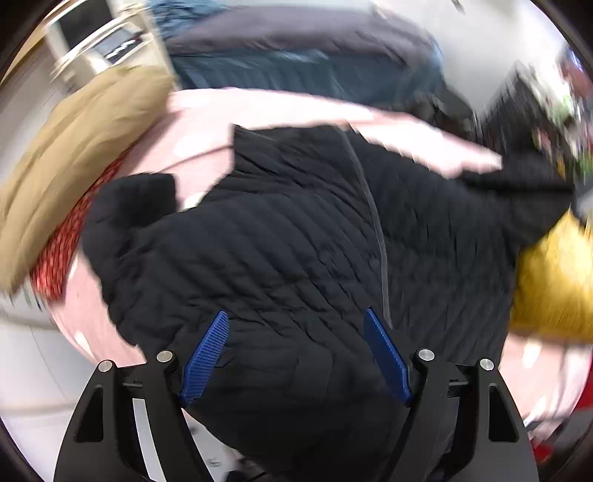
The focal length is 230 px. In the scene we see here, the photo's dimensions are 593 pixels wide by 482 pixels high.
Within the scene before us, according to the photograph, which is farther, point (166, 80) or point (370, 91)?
point (370, 91)

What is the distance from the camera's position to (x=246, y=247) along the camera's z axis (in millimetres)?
202

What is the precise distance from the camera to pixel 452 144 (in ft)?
1.238

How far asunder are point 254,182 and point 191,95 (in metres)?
0.402

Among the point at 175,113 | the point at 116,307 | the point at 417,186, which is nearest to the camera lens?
the point at 116,307

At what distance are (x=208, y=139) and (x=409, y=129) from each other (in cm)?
41.3

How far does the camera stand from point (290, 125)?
1.262ft

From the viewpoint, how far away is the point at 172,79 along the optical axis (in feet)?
1.027

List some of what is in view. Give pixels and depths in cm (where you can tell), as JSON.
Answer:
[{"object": "pink dotted bedspread", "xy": [282, 108], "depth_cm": 40.6}, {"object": "yellow garment", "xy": [552, 282]}, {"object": "red patterned cloth", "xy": [63, 252]}, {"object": "dark blue bed", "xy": [297, 56], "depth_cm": 69.4}, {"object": "black quilted jacket", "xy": [297, 223]}, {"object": "tan folded blanket", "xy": [74, 148]}]

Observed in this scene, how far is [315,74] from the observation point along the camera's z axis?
2.461 feet

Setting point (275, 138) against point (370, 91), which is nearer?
point (275, 138)

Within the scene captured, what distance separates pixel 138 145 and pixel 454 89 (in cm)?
152.3

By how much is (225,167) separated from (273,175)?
0.363 ft

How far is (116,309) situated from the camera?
6.94 inches

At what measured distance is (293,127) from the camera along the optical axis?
321mm

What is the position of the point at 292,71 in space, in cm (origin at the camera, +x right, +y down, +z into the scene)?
(-0.7, -78.2, 78.3)

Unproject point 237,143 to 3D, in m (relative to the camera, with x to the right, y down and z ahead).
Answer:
(-0.088, -0.161, 0.317)

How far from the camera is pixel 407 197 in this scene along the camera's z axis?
0.794 feet
